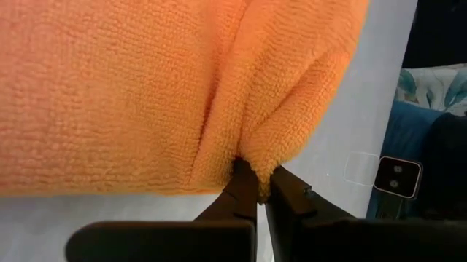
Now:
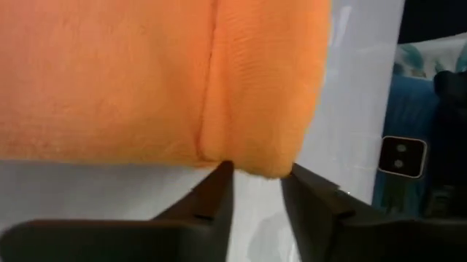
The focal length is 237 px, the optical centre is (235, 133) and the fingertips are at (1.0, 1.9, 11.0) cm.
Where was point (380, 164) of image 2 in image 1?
[376, 181]
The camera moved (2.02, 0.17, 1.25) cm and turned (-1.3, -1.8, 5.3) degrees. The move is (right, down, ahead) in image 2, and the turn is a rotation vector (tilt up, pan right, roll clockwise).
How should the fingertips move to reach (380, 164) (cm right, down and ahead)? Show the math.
In image 1: (376, 181)
Lens distortion: small, but the point shifts too little to triangulate reliably
Estimated depth ≈ 28.1 cm
Right of the camera ≈ 17.4 cm
Down from the camera ≈ 3.7 cm
From the fingertips = (right, down, depth) − fingertips = (17.4, 3.7, 28.1) − (1.0, 1.9, 11.0) = (16.4, 1.8, 17.1) cm
Would closing now pinch that exact spot? no
